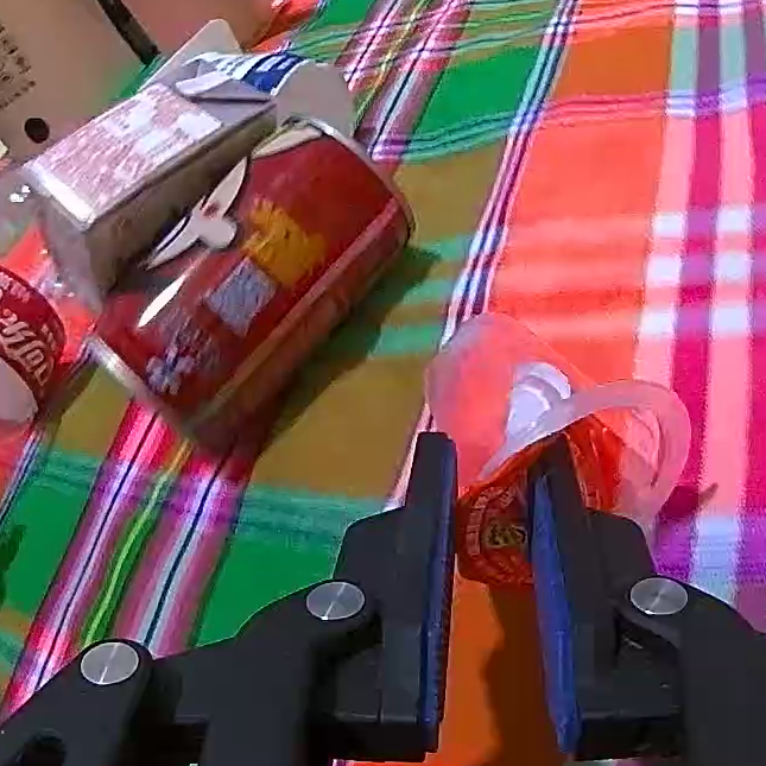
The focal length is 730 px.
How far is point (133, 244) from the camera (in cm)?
17.7
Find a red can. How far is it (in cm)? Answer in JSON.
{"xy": [211, 328], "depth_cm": 16.6}
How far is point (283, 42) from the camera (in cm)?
37.8
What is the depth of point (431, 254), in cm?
21.0
